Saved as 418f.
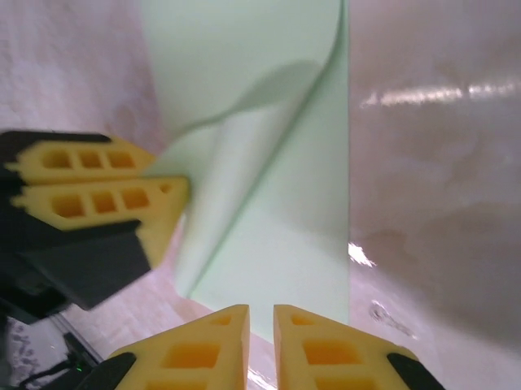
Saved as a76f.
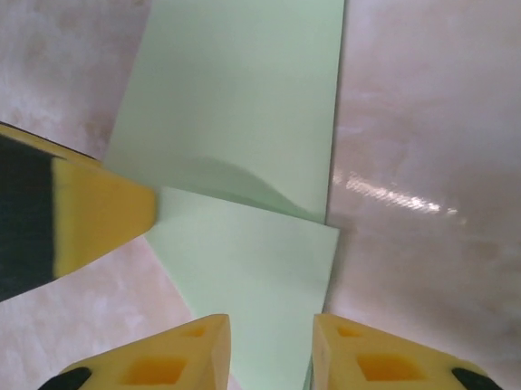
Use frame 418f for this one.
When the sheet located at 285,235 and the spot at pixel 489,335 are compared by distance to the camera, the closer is the spot at pixel 489,335.
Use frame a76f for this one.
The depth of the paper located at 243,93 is 15cm.
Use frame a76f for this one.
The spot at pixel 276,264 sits 14cm from the camera.
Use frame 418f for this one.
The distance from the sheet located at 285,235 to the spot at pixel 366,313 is 4cm.
